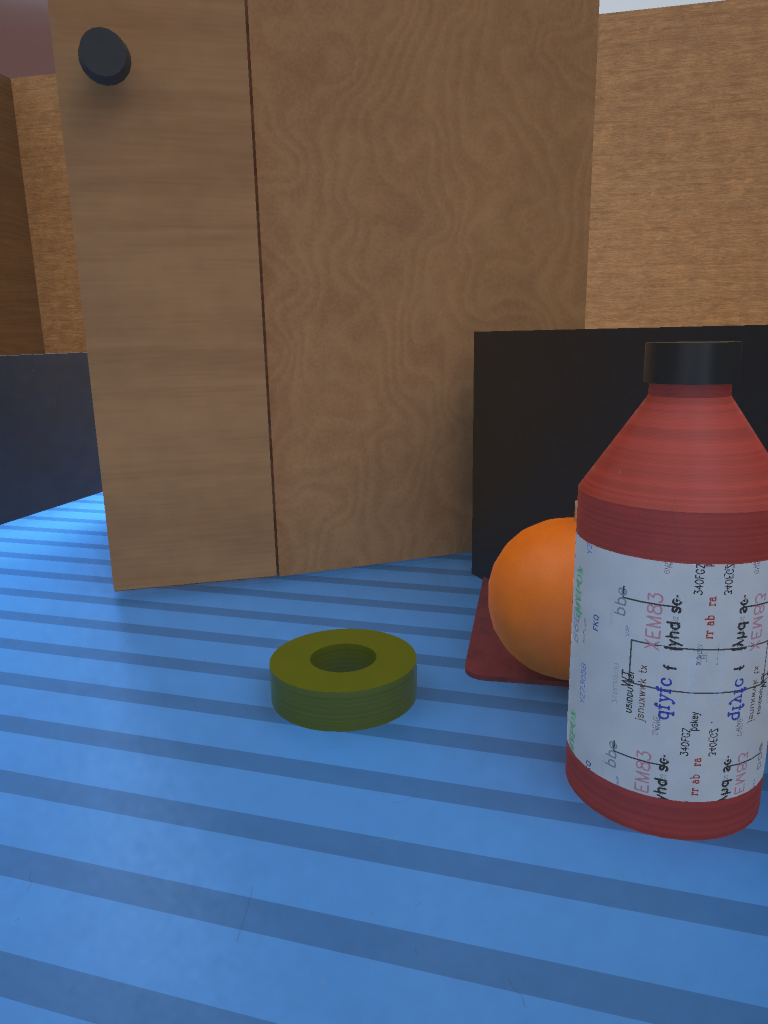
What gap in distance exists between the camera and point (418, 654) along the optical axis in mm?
395

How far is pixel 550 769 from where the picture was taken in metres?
0.289

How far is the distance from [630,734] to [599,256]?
3.824m

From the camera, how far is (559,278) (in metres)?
0.545

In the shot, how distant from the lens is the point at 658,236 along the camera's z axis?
141.53 inches

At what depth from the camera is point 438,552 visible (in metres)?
0.560

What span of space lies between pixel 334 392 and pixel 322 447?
39mm

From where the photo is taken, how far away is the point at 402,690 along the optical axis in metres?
0.330

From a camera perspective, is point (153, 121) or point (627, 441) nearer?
point (627, 441)

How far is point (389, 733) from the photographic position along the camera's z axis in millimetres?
317

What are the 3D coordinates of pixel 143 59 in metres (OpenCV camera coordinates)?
(-0.140, -0.263, 0.423)

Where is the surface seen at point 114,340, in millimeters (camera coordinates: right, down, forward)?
(-168, -107, 453)

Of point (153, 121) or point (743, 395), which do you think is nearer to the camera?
point (743, 395)

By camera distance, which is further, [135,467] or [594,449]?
[135,467]

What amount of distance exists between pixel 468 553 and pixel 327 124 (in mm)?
318

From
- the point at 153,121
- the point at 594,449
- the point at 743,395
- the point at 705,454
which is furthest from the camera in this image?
the point at 153,121

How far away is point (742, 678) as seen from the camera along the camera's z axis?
23.5cm

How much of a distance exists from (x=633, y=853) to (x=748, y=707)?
62 millimetres

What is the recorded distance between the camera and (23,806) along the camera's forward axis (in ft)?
0.893

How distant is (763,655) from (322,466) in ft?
1.091

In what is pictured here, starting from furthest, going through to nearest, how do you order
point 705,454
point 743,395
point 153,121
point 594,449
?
point 153,121, point 594,449, point 743,395, point 705,454

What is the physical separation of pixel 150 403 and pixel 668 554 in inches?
13.71

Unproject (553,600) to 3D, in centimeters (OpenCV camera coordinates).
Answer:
(7.5, 3.9, 32.2)
